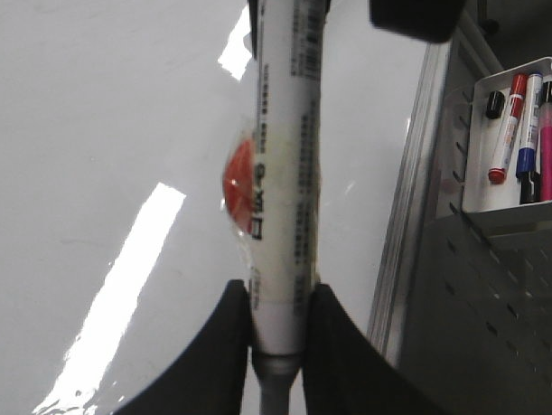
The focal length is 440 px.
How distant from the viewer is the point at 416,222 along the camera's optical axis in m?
0.274

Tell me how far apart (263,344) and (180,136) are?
0.787 ft

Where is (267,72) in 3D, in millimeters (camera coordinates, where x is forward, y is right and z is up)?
(100, -2, 31)

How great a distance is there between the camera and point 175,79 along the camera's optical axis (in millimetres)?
352

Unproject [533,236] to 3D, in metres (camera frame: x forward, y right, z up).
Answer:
(0.440, 0.252, -0.028)

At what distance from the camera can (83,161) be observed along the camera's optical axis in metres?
0.307

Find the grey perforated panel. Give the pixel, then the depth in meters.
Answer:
(496,334), 0.433 meters

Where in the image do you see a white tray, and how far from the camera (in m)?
(509, 202), 0.430 m

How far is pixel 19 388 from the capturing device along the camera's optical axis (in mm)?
231

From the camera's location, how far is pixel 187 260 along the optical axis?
267 mm

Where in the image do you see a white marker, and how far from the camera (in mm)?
[284,171], 100 mm

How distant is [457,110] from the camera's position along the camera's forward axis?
19.54 inches

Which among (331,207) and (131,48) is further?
(131,48)

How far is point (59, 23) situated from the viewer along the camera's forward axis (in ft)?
1.280

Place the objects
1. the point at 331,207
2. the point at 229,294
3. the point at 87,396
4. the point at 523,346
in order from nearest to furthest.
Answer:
the point at 229,294, the point at 87,396, the point at 331,207, the point at 523,346

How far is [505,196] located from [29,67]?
0.442 meters

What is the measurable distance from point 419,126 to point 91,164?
0.761ft

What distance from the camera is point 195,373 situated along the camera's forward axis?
0.074 metres

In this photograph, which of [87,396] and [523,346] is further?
[523,346]

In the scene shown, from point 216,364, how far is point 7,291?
0.757 ft
